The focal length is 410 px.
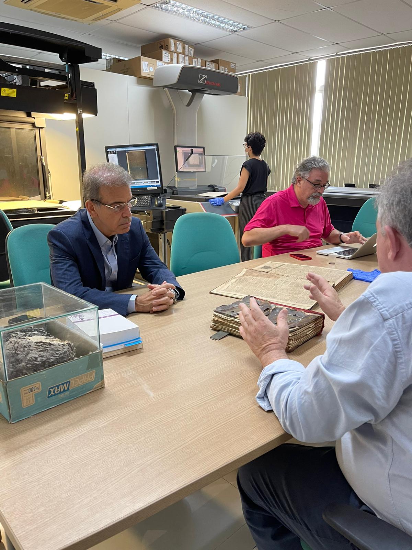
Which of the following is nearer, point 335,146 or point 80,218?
point 80,218

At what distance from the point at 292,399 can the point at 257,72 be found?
23.7 ft

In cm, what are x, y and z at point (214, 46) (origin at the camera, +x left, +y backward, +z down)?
(-12, -551, -304)

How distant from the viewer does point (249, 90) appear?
7.29 metres

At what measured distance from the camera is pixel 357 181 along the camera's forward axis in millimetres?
6305

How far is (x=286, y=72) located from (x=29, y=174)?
488 centimetres

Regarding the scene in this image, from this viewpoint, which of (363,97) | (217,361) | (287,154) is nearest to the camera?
(217,361)

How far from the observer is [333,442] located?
1315mm

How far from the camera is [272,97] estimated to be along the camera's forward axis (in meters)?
6.99

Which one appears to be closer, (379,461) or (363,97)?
(379,461)

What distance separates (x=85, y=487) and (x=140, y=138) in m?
5.19

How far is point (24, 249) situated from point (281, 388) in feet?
4.76

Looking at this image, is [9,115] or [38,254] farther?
[9,115]

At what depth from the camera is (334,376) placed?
708mm

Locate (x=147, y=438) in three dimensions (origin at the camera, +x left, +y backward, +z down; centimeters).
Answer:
(11, -80, 32)

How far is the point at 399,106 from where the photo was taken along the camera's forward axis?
5.72 m

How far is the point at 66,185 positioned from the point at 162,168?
147 cm

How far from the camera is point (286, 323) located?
1.14 metres

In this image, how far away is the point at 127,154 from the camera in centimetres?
370

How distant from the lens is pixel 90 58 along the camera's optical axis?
8.04 feet

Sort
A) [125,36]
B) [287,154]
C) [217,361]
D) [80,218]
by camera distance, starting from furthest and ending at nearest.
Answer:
[287,154] → [125,36] → [80,218] → [217,361]

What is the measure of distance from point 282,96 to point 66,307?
683cm

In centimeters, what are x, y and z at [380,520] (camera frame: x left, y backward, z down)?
(-30, -71, 42)
